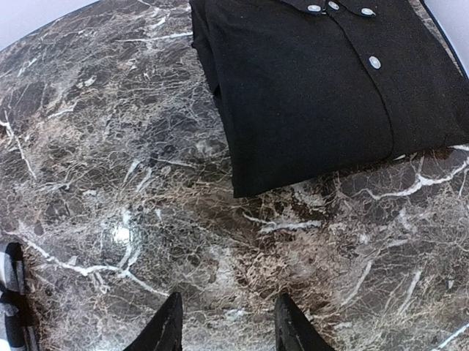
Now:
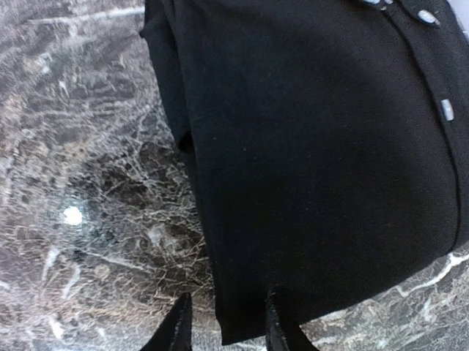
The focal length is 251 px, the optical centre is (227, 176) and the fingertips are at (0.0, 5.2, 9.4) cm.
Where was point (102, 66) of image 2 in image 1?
[169, 64]
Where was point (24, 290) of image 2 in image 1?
[107, 192]
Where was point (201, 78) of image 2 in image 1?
[223, 58]
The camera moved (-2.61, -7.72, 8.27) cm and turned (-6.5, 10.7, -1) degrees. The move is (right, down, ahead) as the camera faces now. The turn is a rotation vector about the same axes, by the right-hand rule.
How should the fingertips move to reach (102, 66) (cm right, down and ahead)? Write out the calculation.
Match in image 1: (169, 64)
Lens distortion: large, but it has little effect on this depth
Corrected for the turn = (169, 64) rotated by (6.5, -10.7, 1) degrees = (114, 17)
Parallax in y = 17 − 66 = -49 px
Pixels from centre = 17 − 176 = -159 px
Depth = (focal length × move down − pixels from centre × move ahead) / parallax = (251 × (-7.72) − (-159) × 8.27) / (-49) = (-1937.72 − (-1314.93)) / (-49) = -622.79 / (-49) = 12.7 cm
Right of the camera ≈ -7.5 cm
Down from the camera ≈ -6.6 cm
Offset = (right, down, depth) − fingertips = (-7.5, -6.6, 12.7) − (0.0, 5.2, 9.4) = (-7.5, -11.8, 3.3) cm
Between the fingers? no
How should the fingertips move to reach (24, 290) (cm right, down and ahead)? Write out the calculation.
Match in image 1: (107, 192)
Lens distortion: too large to triangulate
Estimated depth ≈ 10.3 cm
Right of the camera ≈ -12.0 cm
Down from the camera ≈ 6.8 cm
Offset = (right, down, depth) − fingertips = (-12.0, 6.8, 10.3) − (0.0, 5.2, 9.4) = (-12.0, 1.6, 0.9) cm
Between the fingers? no
